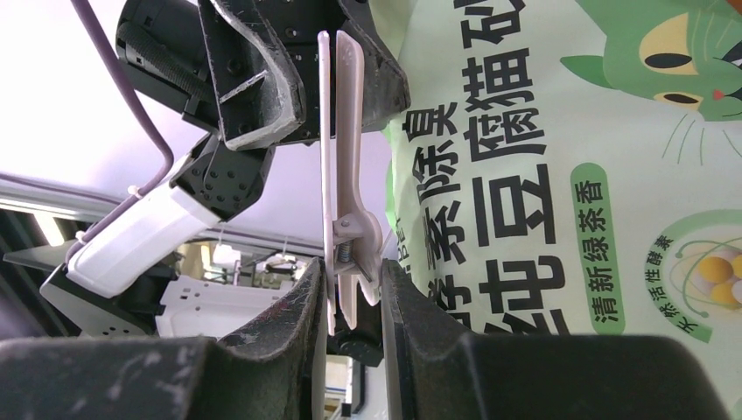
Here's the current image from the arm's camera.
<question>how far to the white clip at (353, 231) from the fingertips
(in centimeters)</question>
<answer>1.7 centimetres</answer>
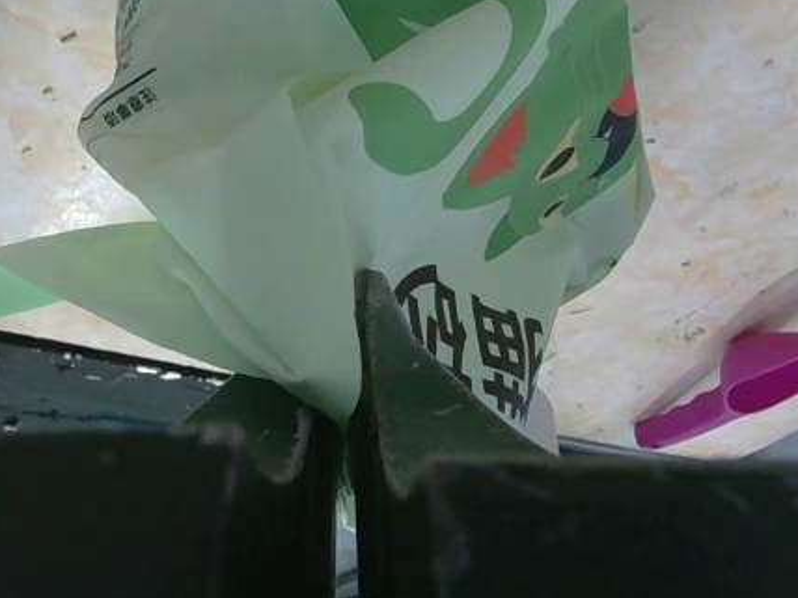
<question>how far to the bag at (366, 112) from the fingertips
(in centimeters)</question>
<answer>3.5 centimetres</answer>
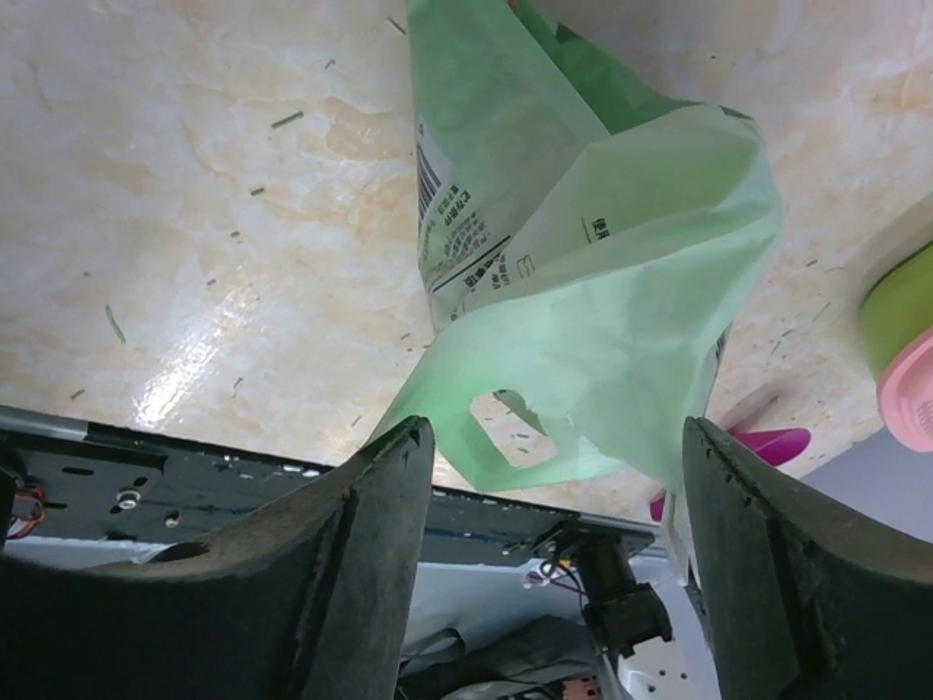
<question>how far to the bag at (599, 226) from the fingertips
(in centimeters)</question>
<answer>5.0 centimetres</answer>
